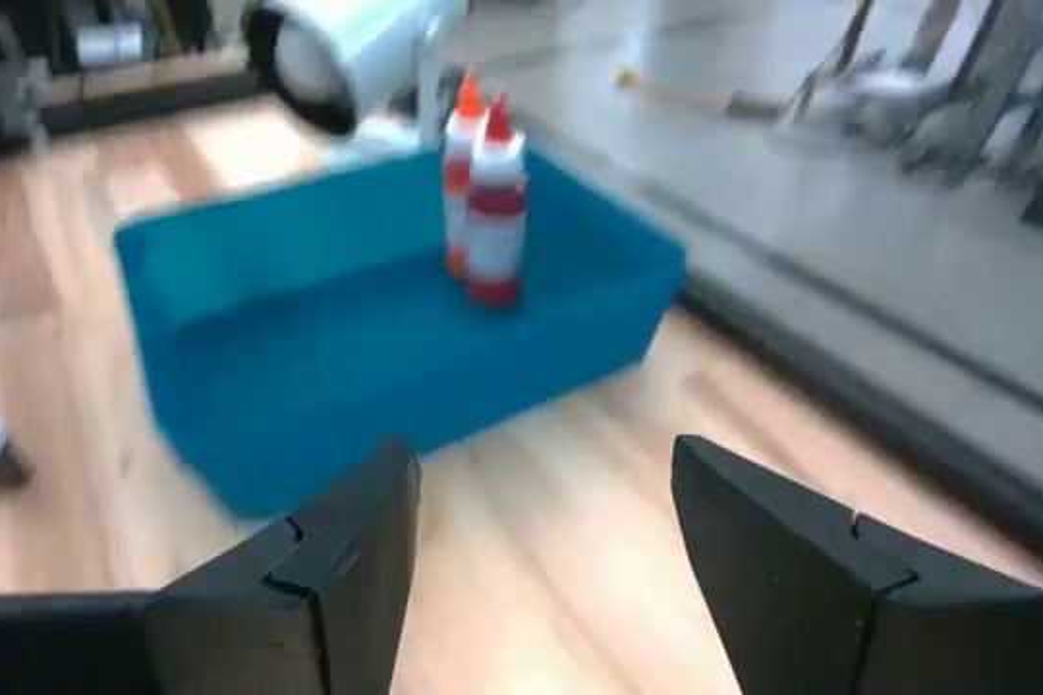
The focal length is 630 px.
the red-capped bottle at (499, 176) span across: 32 millimeters
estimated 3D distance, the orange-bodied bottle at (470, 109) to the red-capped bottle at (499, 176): 49 millimeters
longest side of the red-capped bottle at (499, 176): 119 millimeters
